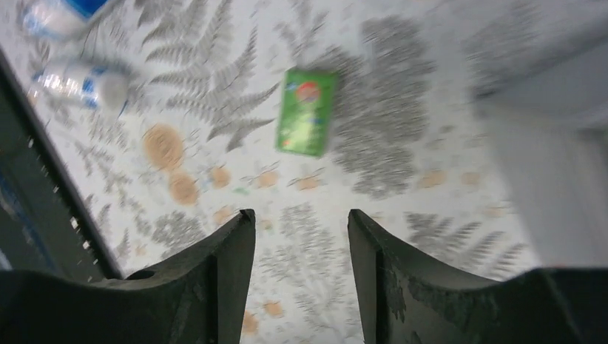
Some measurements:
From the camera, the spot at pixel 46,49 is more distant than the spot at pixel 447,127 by 5 cm.
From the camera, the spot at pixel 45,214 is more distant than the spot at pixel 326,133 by 8 cm.
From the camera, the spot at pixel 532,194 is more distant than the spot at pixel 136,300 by 18 cm.
